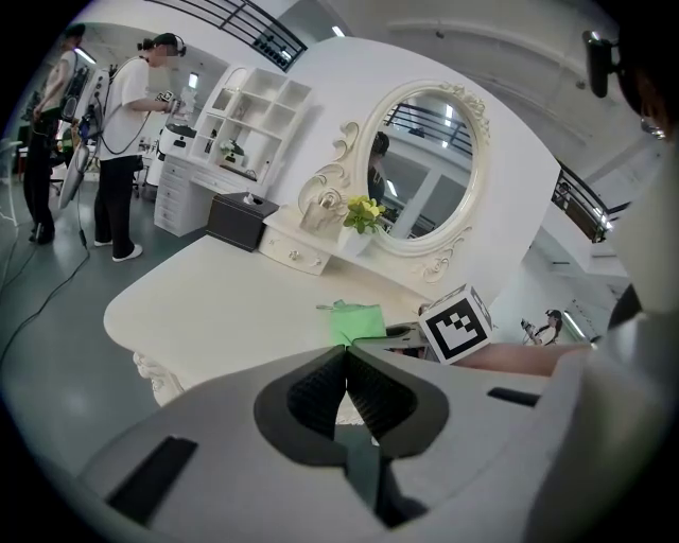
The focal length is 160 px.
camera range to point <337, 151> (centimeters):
39.2
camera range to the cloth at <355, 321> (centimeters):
26.2
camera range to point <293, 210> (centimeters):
43.5
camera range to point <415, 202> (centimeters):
279.6
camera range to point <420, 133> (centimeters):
250.8
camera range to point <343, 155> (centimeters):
39.0
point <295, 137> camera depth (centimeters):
143.2
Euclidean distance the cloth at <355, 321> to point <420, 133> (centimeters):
402.1
